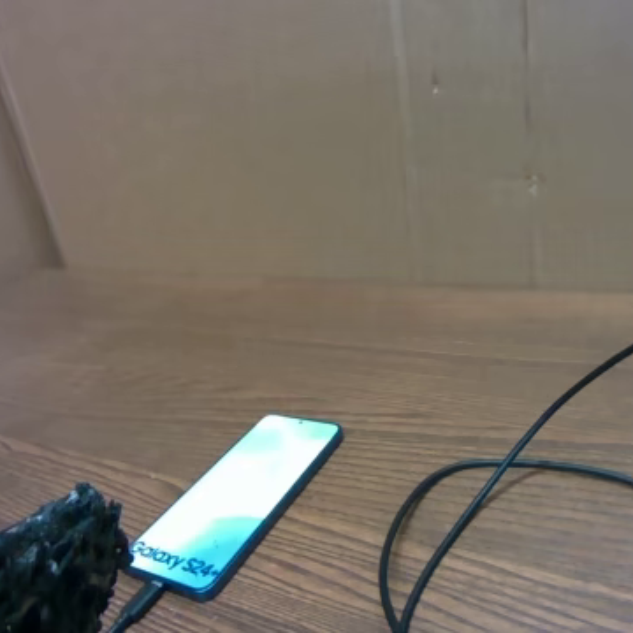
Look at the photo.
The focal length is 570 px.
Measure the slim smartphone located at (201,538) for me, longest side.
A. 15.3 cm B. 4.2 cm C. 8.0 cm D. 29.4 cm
A. 15.3 cm
